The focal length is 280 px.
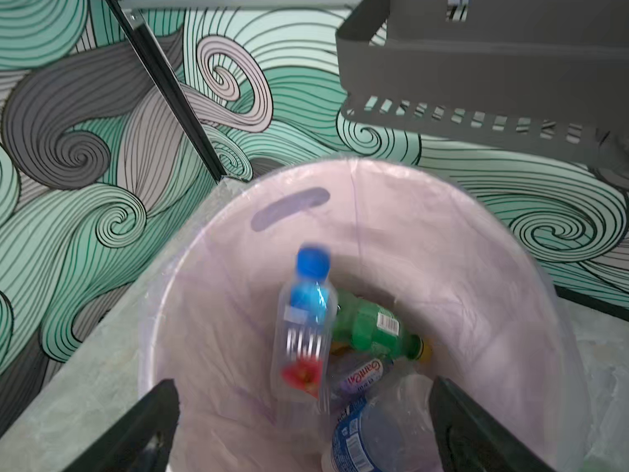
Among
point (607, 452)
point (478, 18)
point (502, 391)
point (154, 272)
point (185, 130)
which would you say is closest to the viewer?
point (502, 391)

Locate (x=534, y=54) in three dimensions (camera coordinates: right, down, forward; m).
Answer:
(0.113, -0.088, 0.150)

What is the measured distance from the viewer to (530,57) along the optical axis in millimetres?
151

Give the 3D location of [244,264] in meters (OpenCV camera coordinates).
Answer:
(-0.075, 0.029, 0.299)

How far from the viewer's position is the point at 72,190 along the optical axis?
504 millimetres

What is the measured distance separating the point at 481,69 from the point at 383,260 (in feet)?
0.692

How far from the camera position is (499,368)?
214 mm

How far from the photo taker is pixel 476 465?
0.239 feet

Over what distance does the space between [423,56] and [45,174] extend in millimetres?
606

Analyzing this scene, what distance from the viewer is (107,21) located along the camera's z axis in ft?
1.550

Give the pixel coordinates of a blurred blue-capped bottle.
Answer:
(304, 326)

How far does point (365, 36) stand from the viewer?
23.9 cm

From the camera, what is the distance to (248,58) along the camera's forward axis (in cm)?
45.3

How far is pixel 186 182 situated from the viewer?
2.341ft

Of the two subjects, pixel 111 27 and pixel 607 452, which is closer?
pixel 607 452

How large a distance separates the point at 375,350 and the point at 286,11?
0.426 metres

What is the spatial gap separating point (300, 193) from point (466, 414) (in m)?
0.232

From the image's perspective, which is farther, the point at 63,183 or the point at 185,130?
the point at 185,130
